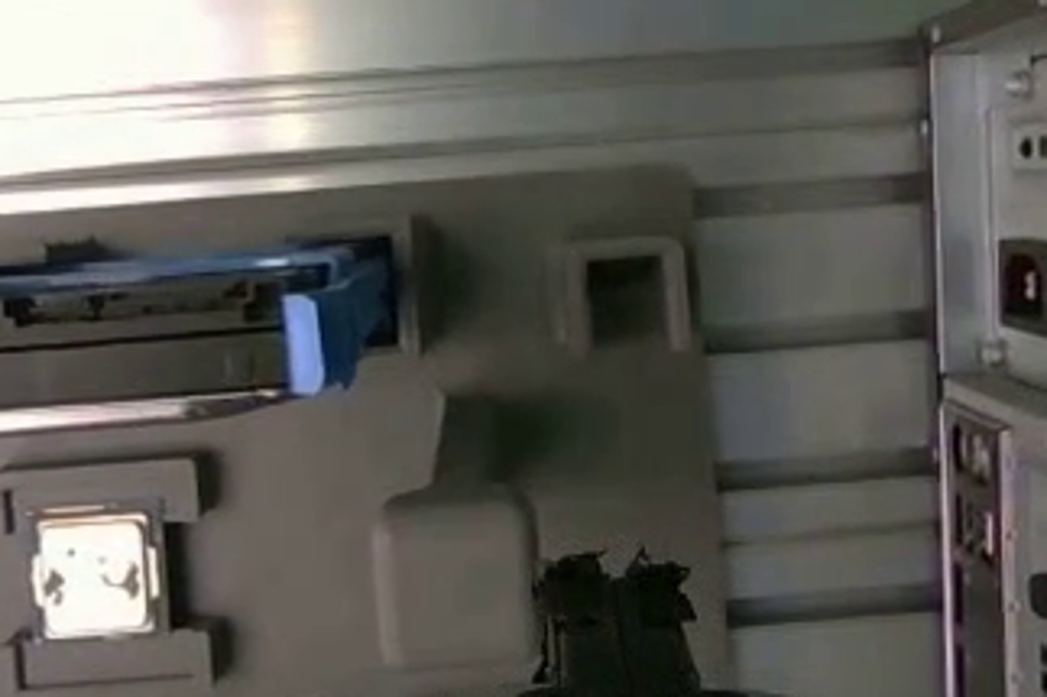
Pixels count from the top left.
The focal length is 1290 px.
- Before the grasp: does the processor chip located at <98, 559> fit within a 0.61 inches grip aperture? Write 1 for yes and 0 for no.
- 0
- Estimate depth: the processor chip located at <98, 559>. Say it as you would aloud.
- fourteen inches
